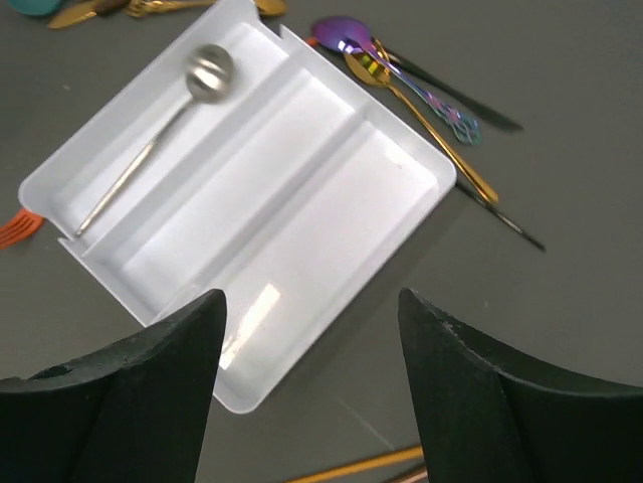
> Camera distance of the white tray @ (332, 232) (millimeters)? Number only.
353
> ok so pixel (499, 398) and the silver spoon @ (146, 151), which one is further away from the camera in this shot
silver spoon @ (146, 151)
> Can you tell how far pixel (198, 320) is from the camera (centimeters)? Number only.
11.3
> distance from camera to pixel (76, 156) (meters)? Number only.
0.346
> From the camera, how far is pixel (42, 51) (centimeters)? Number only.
38.8
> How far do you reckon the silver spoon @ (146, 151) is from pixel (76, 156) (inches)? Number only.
2.3
